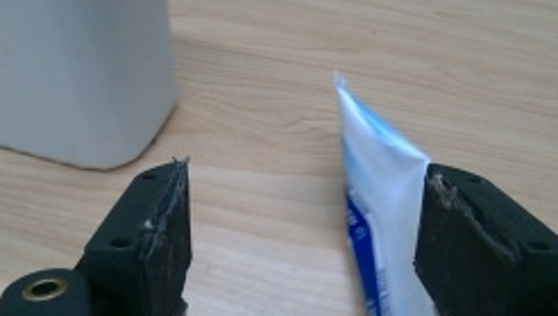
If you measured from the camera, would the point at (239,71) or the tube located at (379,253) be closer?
The tube located at (379,253) is the nearer one.
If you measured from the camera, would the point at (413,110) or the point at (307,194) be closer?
The point at (307,194) is the nearer one.
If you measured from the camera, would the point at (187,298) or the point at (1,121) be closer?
The point at (187,298) is the nearer one.
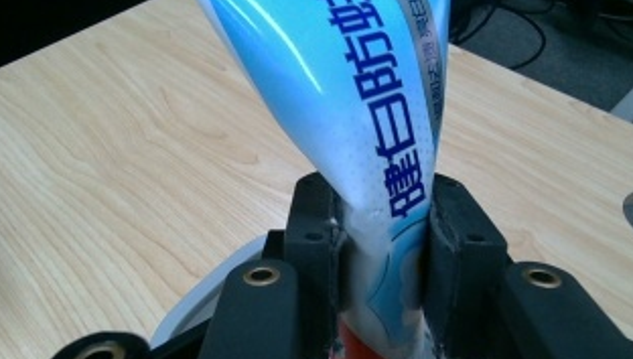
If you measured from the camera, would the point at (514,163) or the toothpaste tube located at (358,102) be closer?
The toothpaste tube located at (358,102) is the nearer one.
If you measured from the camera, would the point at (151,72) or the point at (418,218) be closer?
The point at (418,218) is the nearer one.
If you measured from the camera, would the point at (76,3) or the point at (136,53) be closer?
The point at (136,53) is the nearer one.
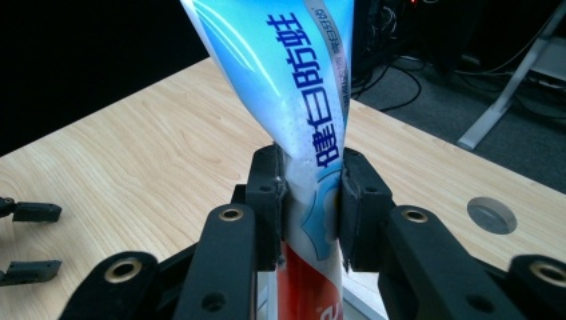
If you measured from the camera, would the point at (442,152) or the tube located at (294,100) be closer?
The tube located at (294,100) is the nearer one.
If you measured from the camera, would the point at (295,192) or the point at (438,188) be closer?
The point at (295,192) is the nearer one.
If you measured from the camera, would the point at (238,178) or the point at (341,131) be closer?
The point at (341,131) is the nearer one.
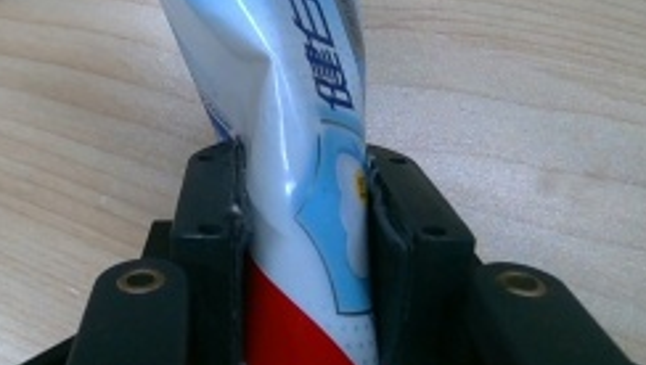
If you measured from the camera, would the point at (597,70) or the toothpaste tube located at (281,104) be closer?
The toothpaste tube located at (281,104) is the nearer one.
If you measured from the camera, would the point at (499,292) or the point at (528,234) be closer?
The point at (499,292) is the nearer one.
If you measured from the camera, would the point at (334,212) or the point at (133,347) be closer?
The point at (133,347) is the nearer one.
